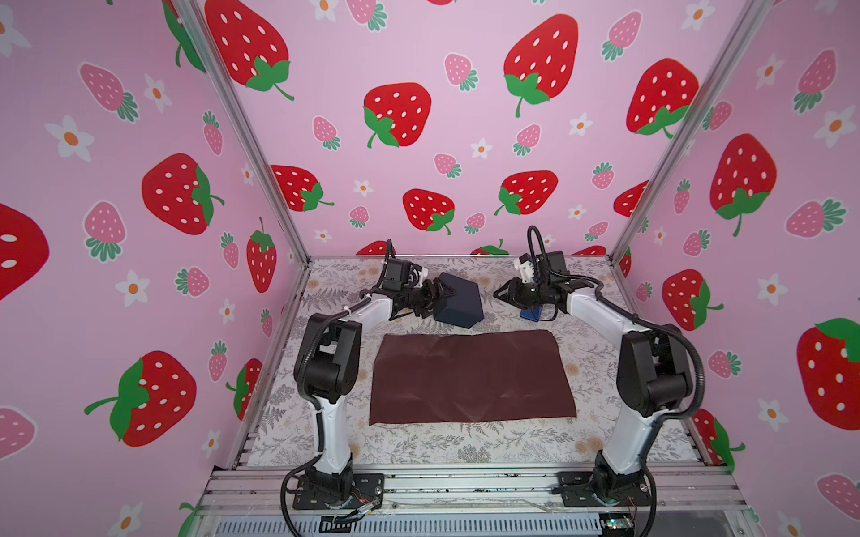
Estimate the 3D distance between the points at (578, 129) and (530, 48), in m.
0.26
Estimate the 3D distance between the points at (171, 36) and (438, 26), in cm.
56.1
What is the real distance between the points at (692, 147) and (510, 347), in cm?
75.7
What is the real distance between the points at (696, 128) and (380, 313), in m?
0.96
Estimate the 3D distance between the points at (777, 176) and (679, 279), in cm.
33.8
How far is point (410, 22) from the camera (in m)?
0.74
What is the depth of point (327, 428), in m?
0.59
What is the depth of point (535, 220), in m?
1.14
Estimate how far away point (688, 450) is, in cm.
81.7
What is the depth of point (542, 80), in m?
0.82
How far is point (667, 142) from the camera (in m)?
0.94
